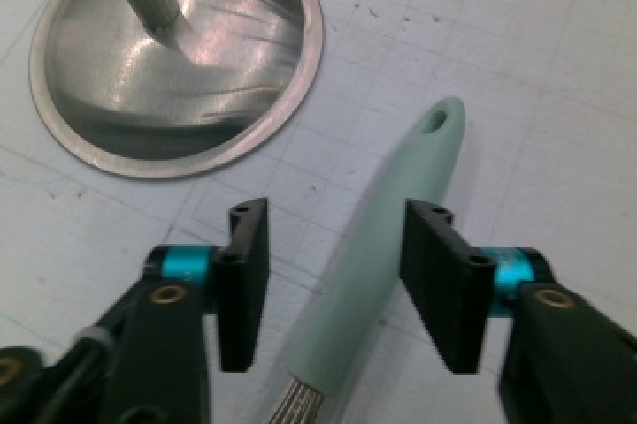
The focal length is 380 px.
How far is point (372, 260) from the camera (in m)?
0.14
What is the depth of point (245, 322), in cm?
7.8
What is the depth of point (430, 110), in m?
0.17
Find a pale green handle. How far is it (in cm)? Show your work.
Position in the image: (414, 177)
Edges: (308, 384), (457, 99)
Span in the image = sqrt((457 - 308)**2 + (384 - 99)**2) = 322 px
Physical span ~ 13.2 cm
Distance = focal length * physical span / span in the image = 380 * 13.2 / 322 = 15.6 cm
